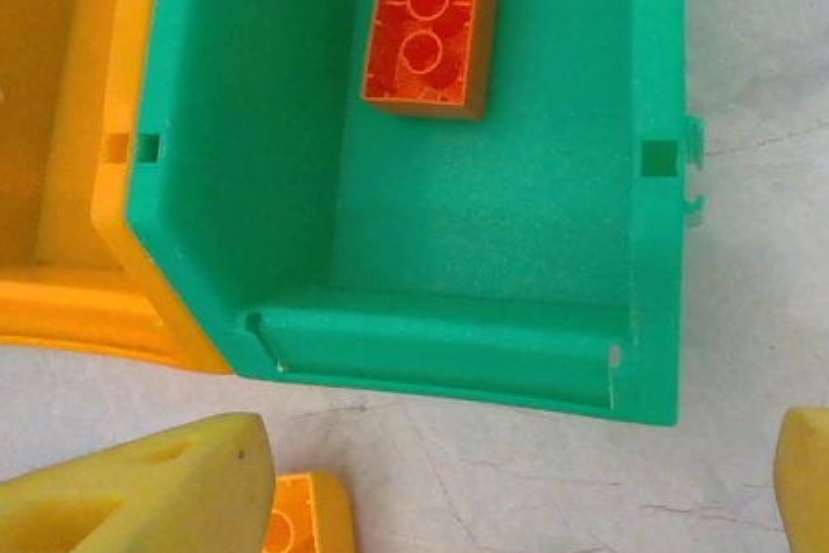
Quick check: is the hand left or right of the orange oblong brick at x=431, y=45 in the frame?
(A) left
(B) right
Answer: (B) right
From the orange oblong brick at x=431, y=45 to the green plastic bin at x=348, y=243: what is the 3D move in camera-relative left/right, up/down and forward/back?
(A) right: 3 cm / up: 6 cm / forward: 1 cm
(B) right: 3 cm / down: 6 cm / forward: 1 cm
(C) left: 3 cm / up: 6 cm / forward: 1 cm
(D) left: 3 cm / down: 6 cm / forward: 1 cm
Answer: (D) left: 3 cm / down: 6 cm / forward: 1 cm
